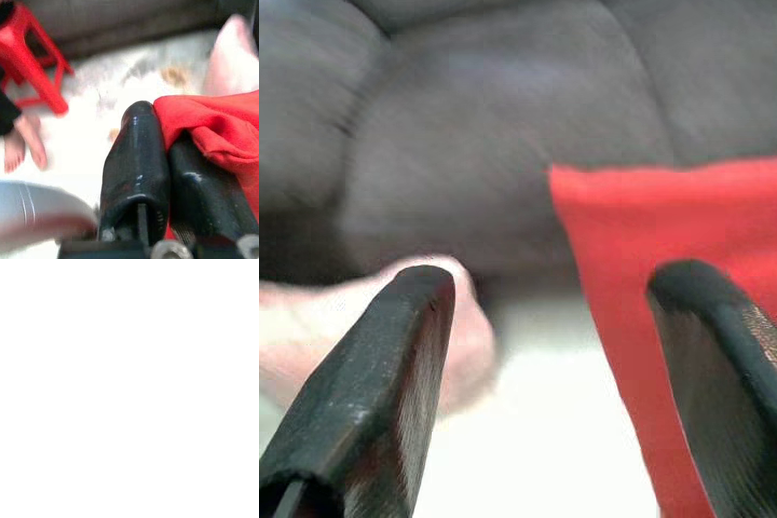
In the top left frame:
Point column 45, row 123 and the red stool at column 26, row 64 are 0.282 m apart.
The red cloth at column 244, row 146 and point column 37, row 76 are 0.975 m apart.
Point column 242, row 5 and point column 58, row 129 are 0.867 m apart.
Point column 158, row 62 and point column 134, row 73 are 0.127 m apart.
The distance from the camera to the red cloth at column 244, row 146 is 0.060 m.
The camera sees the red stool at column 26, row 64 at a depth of 0.893 m.
